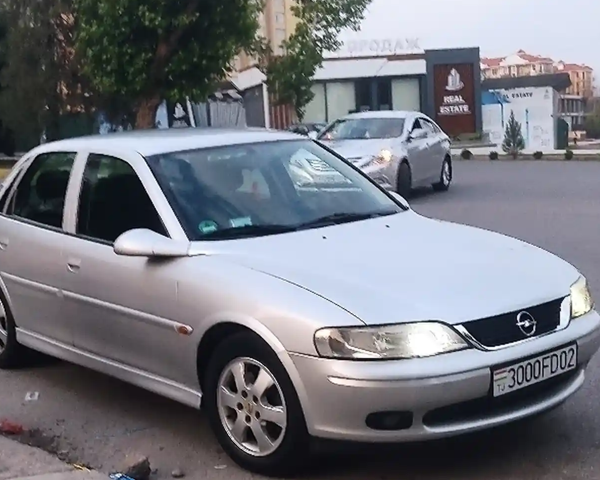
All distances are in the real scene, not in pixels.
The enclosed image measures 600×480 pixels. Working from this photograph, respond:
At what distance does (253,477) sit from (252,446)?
138 millimetres

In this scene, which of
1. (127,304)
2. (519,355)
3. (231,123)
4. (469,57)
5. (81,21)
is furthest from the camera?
(469,57)

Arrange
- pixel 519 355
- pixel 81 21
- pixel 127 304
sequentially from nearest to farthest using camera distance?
pixel 519 355
pixel 127 304
pixel 81 21

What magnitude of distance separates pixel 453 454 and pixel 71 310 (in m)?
2.23

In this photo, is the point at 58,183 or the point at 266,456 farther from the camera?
the point at 58,183

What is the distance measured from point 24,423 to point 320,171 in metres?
2.15

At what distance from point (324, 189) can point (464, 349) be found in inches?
73.3

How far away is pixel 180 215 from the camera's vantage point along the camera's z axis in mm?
5441

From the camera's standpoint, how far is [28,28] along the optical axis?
27.5 m

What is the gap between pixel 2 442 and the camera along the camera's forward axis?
5267 mm

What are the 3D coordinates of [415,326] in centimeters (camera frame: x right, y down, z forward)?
(47, 35, 440)

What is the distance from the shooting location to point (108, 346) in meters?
5.67

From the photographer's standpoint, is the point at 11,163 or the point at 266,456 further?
the point at 11,163

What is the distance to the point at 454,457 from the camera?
4.99 m

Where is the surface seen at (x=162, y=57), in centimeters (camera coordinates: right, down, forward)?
(-292, -388, 2317)

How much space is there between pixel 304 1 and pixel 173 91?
4773 millimetres

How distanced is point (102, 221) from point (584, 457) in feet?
9.04

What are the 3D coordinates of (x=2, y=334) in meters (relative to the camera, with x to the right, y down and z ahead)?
(-1.88, 0.59, 6.86)

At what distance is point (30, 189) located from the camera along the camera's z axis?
6.70 meters

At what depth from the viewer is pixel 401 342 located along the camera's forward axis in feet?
14.4

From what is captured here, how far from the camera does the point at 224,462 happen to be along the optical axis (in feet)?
16.7

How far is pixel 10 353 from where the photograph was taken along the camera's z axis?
269 inches
